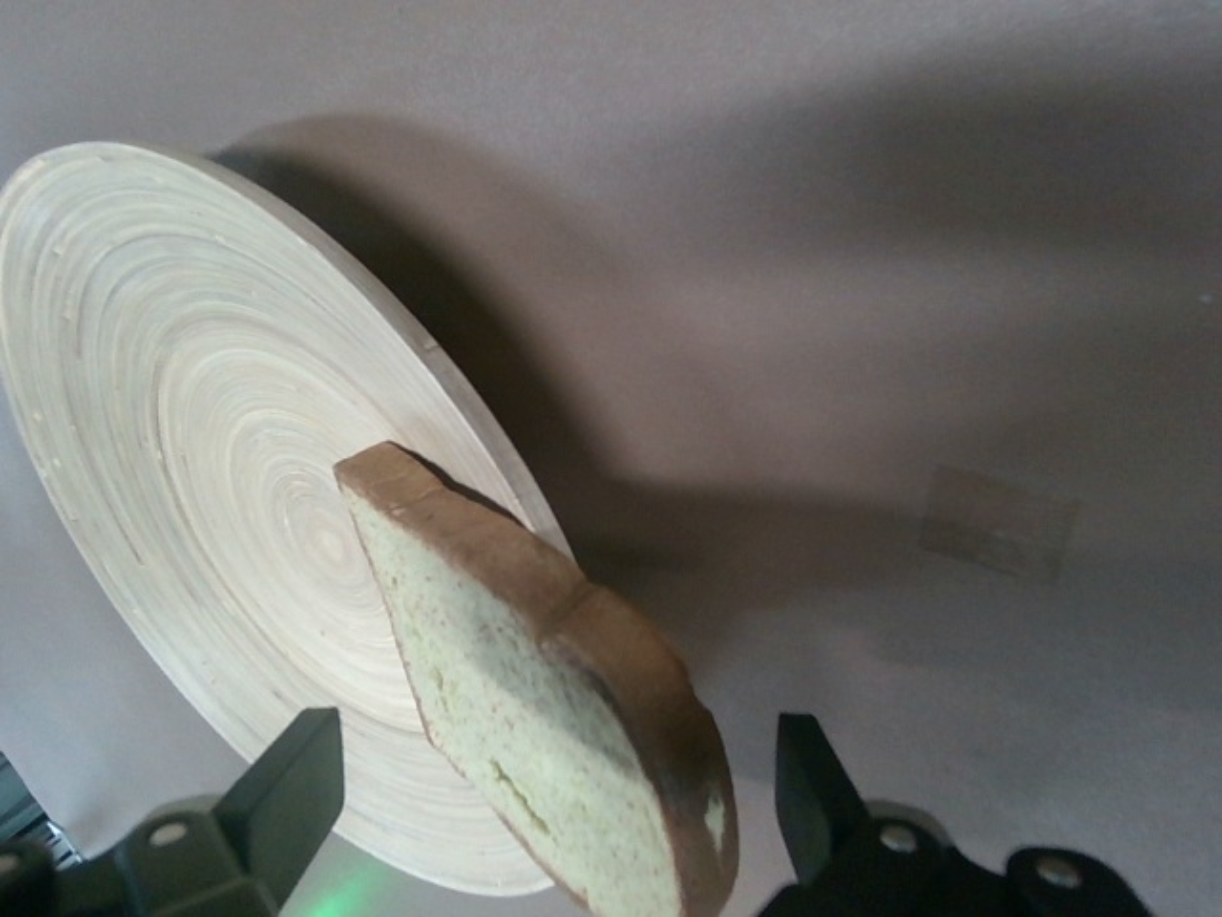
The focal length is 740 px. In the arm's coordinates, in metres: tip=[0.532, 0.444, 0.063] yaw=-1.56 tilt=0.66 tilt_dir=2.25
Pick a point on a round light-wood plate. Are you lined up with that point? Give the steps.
Round light-wood plate: pixel (201, 352)
Going straight down, the gripper lands at: (567, 730)
Error right in the picture ≈ -0.181 m
Error up in the picture ≈ 0.042 m
Picture right, in the arm's axes = (cos(yaw), sin(yaw)) = (cos(-1.56), sin(-1.56)) = (0.011, -1.000)
Picture up, in the arm's axes = (-sin(yaw), cos(yaw)) = (1.000, 0.011)
Move = error right × picture right + error up × picture up = -0.181 × (0.011, -1.000) + 0.042 × (1.000, 0.011) = (0.040, 0.181) m
Target = tip + move = (0.532, 0.444) + (0.040, 0.181) = (0.572, 0.625) m
Distance to move = √(0.040² + 0.181²) = 0.185 m
Lined up (within 0.02 m)? 0.185 ≥ 0.02, so no
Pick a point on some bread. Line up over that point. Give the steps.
Bread: pixel (554, 696)
Going straight down, the gripper lands at: (567, 730)
Error right in the picture ≈ -0.001 m
Error up in the picture ≈ 0.011 m
Picture right, in the arm's axes = (cos(yaw), sin(yaw)) = (cos(-1.56), sin(-1.56)) = (0.011, -1.000)
Picture up, in the arm's axes = (-sin(yaw), cos(yaw)) = (1.000, 0.011)
Move = error right × picture right + error up × picture up = -0.001 × (0.011, -1.000) + 0.011 × (1.000, 0.011) = (0.011, 0.001) m
Target = tip + move = (0.532, 0.444) + (0.011, 0.001) = (0.543, 0.445) m
Distance to move = √(0.011² + 0.001²) = 0.011 m
Lined up before the move (within 0.02 m)? 0.011 < 0.02, so yes
